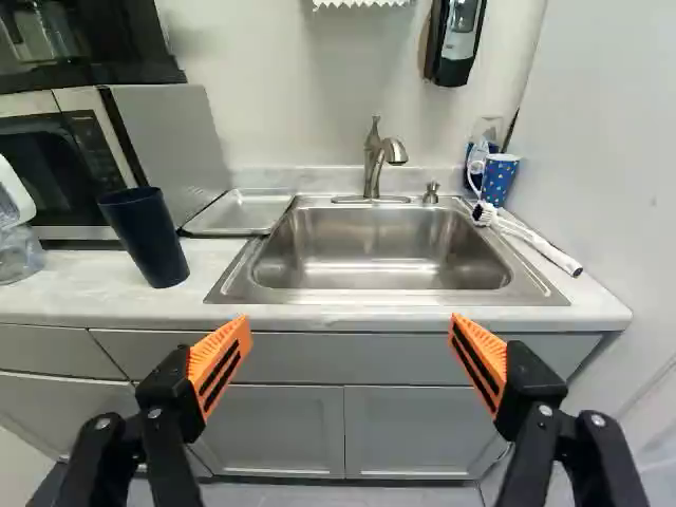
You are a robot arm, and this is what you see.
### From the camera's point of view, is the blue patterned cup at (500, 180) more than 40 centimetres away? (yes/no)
yes

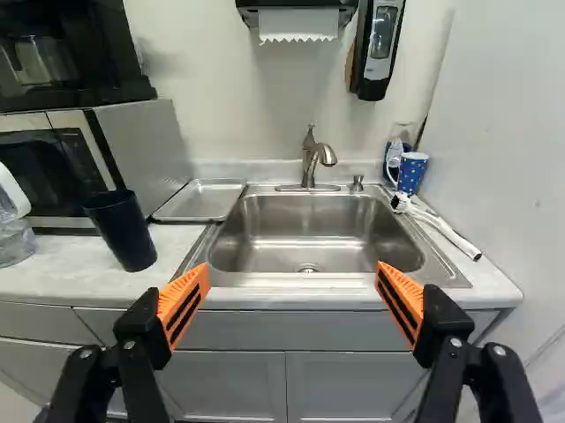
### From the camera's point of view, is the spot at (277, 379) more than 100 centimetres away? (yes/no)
no

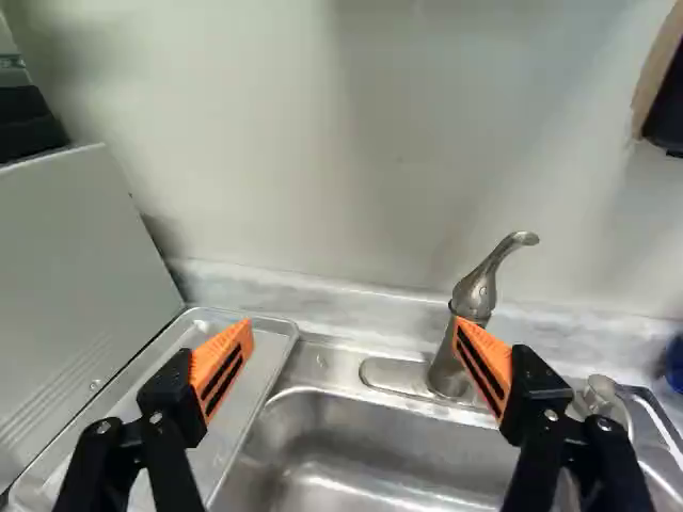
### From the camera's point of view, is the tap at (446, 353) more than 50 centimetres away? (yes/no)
no

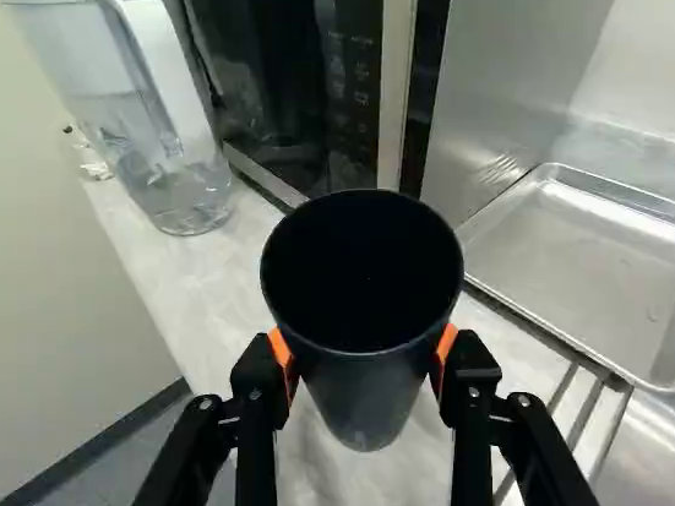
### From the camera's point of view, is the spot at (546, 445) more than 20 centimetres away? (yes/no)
no

